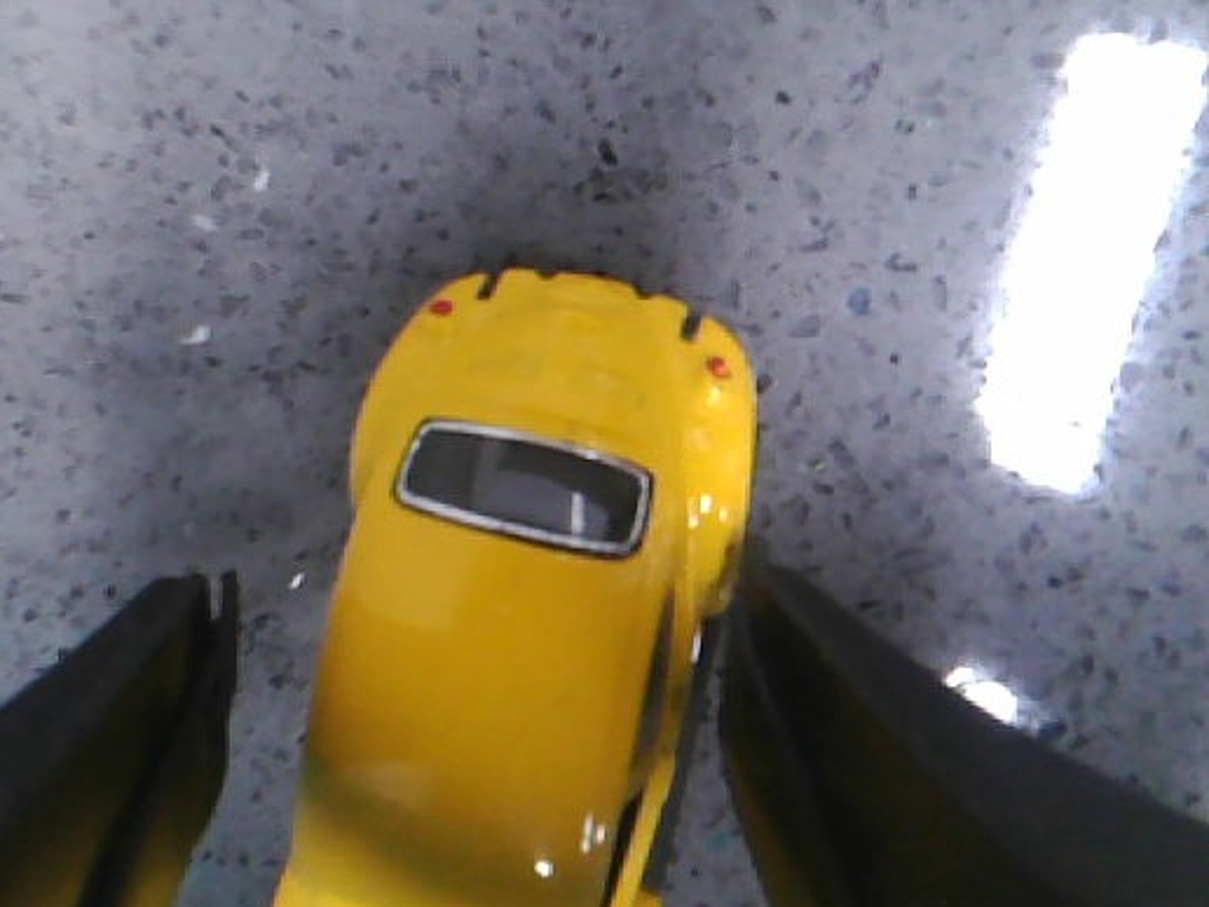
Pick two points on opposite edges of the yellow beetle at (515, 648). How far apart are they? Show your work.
Physical size: about 3.6 cm
Edges: (330, 616), (690, 679)
Size in the image = sqrt((690 - 330)^2 + (679 - 616)^2) = 365 px
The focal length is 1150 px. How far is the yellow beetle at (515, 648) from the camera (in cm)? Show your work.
Depth = focal length * physical size / size in the image = 1150 * 3.6 / 365 = 11.3 cm
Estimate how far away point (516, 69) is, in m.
0.146
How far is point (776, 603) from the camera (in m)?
0.104
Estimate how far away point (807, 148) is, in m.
0.137
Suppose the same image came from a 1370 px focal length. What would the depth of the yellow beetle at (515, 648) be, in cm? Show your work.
Depth = focal length * physical size / size in the image = 1370 * 3.6 / 365 = 13.5 cm
